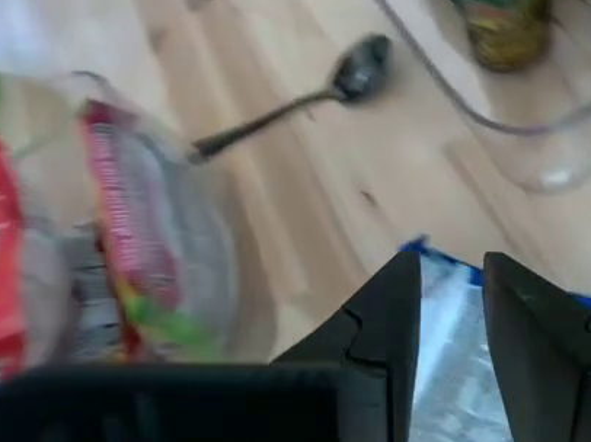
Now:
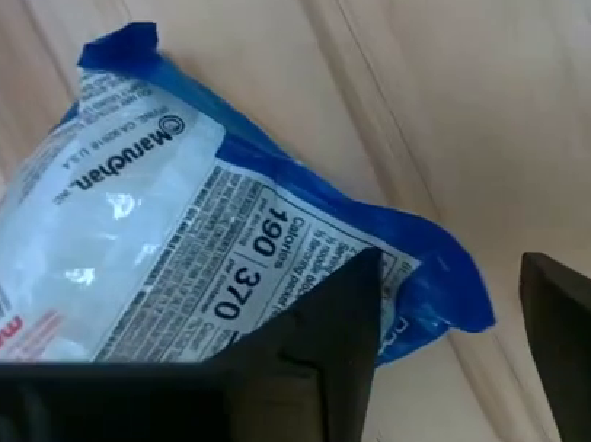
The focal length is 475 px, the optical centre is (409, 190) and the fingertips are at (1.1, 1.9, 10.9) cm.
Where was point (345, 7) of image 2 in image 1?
[514, 220]
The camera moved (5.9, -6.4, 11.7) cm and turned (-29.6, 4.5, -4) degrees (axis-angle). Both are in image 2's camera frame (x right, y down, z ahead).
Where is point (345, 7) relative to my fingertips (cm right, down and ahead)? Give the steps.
Same point in image 1: (514, 220)
Lens distortion: small
Without the rotation = (514, 220) rotated by (29.6, -4.5, 4) degrees = (490, -33)
Parallax in x = 490 - 345 = 145 px
Pixels from centre = 490 - 409 = 81 px
Depth = (focal length · move right - pixels from centre · move ahead) / parallax = (475 · 5.9 - 81 · 11.7) / 145 = (2802.5 - 947.7) / 145 = 1854.8 / 145 = 12.8 cm
Right of the camera = (x - centre x) · depth / focal length = (345 - 409) · 12.8 / 475 = -1.7 cm
Down from the camera = (y - centre y) · depth / focal length = (7 - 190) · 12.8 / 475 = -4.9 cm
From the fingertips = (right, down, depth) - fingertips = (-1.7, -4.9, 12.8) - (1.1, 1.9, 10.9) = (-2.8, -6.8, 1.9) cm
Would closing now pinch that exact spot? no
